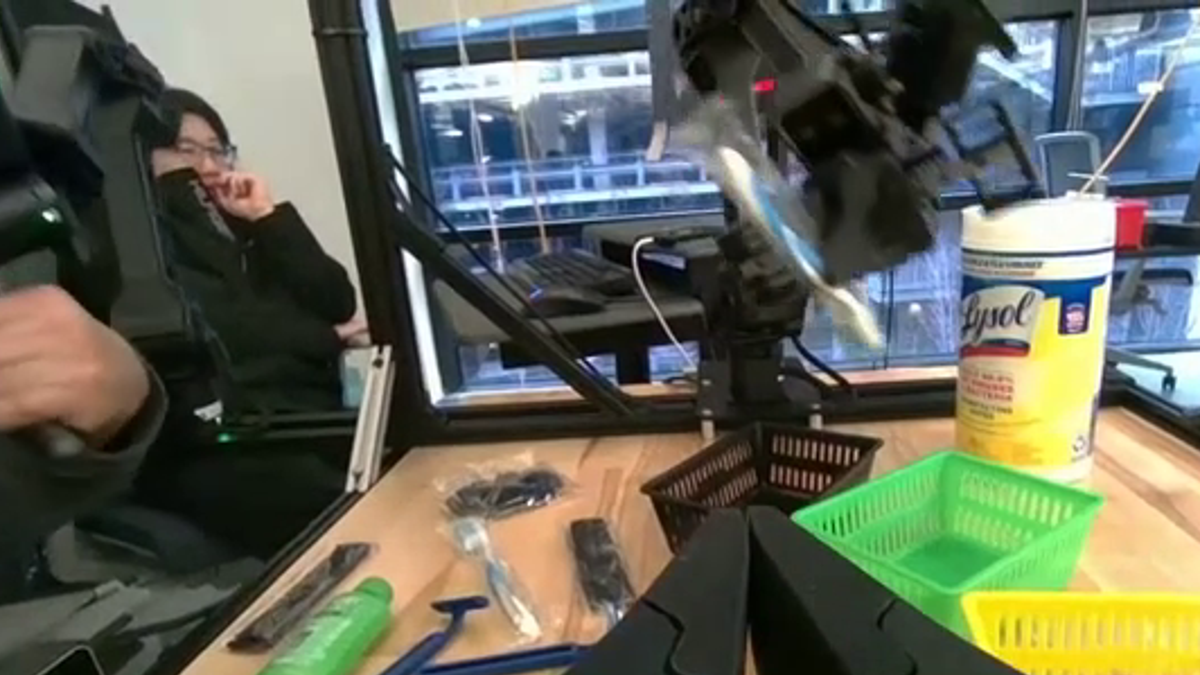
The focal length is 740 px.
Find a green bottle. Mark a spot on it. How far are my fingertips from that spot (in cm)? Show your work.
Where the fingertips would meet: at (755, 532), depth ≈ 10.9 cm
Green bottle: at (321, 658), depth ≈ 38.0 cm
Forward = object depth − fingertip depth = 38.0 − 10.9 = 27.1 cm
Right of the fingertips ≈ -20.0 cm
Down from the fingertips ≈ 11.2 cm
Straight-line distance = √(forward² + right² + down²) = √(27.1² + (-20.0)² + 11.2²) = 35.5 cm
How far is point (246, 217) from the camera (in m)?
1.551
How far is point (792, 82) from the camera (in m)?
0.400
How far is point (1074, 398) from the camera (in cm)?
54.4
